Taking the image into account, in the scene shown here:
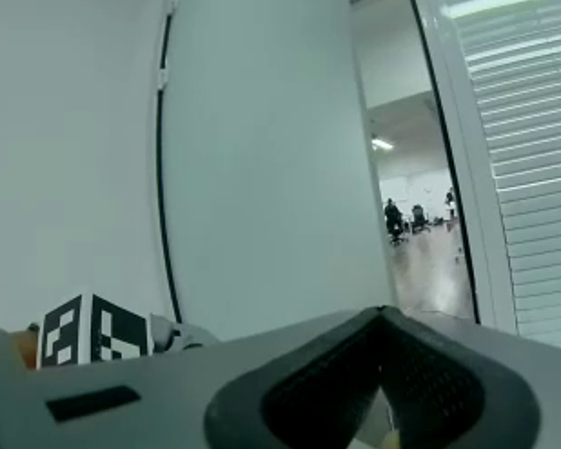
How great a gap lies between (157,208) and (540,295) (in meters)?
1.040

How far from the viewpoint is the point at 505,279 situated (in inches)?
12.78

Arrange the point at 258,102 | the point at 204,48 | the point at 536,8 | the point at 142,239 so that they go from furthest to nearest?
the point at 142,239, the point at 204,48, the point at 258,102, the point at 536,8

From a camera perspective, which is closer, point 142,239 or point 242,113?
point 242,113

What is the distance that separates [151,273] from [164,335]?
2.762 ft

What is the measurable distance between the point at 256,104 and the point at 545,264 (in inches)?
26.85

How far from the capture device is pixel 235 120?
69.9cm

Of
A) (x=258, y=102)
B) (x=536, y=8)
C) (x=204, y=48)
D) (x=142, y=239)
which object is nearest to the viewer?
(x=536, y=8)

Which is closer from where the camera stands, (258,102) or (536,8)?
(536,8)

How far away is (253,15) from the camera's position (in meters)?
0.645

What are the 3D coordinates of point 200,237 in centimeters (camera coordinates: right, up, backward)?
(-22.5, -3.8, -82.0)

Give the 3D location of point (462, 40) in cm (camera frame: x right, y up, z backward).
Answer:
(28.5, 30.7, -32.0)

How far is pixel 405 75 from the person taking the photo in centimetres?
209.8

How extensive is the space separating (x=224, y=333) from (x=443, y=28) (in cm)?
90.0

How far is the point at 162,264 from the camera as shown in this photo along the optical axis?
3.129 ft

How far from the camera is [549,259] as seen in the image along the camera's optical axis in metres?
0.288

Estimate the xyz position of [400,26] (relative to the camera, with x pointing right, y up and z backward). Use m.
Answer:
(1.047, 1.934, -2.051)

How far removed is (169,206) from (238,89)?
1.458 ft

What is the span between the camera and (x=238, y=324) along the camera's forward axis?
75.3 cm

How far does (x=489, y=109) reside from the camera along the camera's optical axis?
1.030ft

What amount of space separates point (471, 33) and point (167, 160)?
3.023 feet

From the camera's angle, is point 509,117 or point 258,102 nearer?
point 509,117

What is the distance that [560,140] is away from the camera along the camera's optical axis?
0.251m
